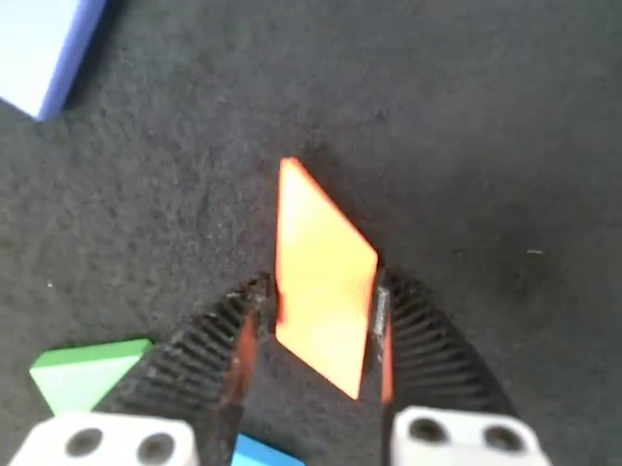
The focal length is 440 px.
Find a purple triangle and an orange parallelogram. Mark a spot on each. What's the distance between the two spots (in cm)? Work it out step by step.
Purple triangle: at (44, 49), depth: about 9.3 cm
Orange parallelogram: at (323, 292), depth: about 12.1 cm
Gap across the image: about 8.1 cm
Depth gap = 12.1 - 9.3 = 2.8 cm
Distance = sqrt(gap across the image^2 + depth gap^2) = sqrt(8.1^2 + 2.8^2) = 8.6 cm
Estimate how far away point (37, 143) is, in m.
0.11
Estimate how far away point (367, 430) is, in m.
0.15
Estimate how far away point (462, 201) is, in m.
0.11
